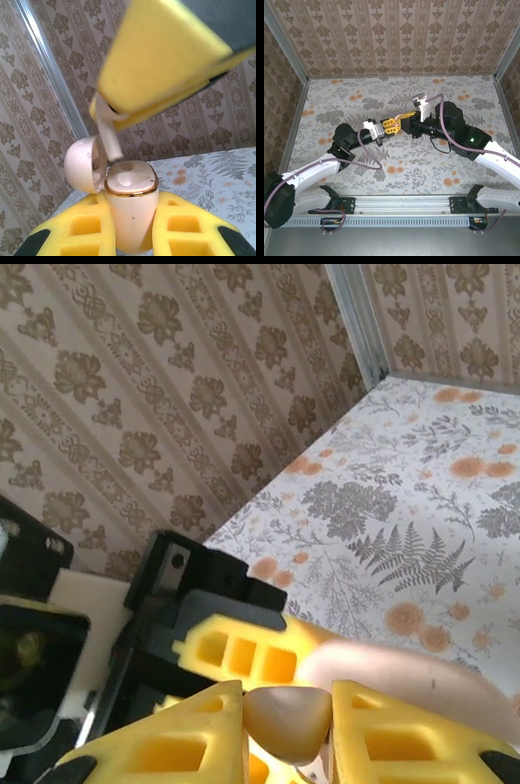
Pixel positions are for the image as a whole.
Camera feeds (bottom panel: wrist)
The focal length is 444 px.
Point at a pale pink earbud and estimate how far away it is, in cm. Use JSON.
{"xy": [286, 713], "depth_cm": 8.2}
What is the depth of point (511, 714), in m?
0.094
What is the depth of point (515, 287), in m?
0.580
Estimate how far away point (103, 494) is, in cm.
67.8
